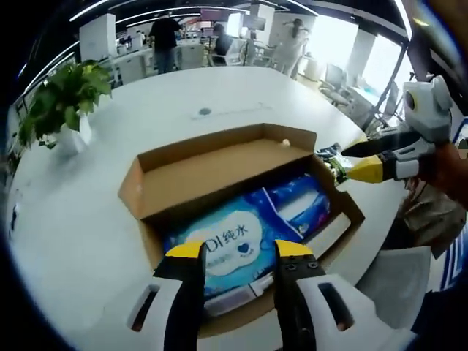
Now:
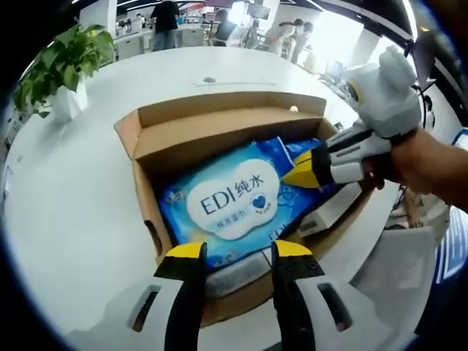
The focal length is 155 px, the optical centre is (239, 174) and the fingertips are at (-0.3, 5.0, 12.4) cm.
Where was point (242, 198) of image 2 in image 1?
[229, 244]
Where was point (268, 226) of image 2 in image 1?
[251, 266]
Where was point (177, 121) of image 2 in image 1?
[175, 164]
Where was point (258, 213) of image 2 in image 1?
[242, 257]
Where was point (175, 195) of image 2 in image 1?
[173, 240]
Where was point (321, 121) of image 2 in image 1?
[311, 157]
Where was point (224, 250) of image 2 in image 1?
[213, 283]
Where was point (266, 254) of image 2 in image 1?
[252, 285]
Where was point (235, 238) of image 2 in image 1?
[223, 274]
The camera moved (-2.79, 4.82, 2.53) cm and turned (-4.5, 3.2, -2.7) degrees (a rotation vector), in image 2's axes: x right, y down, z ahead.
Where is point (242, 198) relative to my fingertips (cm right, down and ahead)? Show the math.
Match in image 1: (229, 244)
Lens distortion: too large to triangulate
Depth by eye ≈ 17.0 cm
Right of the camera = (x − centre x) × depth ÷ focal length = (242 − 239) × 17.0 ÷ 155 = 0.3 cm
Down from the camera = (y − centre y) × depth ÷ focal length = (198 − 174) × 17.0 ÷ 155 = 2.6 cm
From the fingertips = (right, down, depth) − fingertips = (0.3, 2.6, 17.0) − (-0.3, 5.0, 12.4) = (0.6, -2.4, 4.6) cm
Would closing now pinch that exact spot? no
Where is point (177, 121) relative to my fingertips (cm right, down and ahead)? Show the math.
Match in image 1: (175, 164)
Lens distortion: too large to triangulate
Depth by eye ≈ 24.1 cm
Right of the camera ≈ -10.8 cm
Down from the camera ≈ -9.2 cm
From the fingertips = (right, down, depth) − fingertips = (-10.8, -9.2, 24.1) − (-0.3, 5.0, 12.4) = (-10.5, -14.2, 11.7) cm
Would closing now pinch that exact spot? no
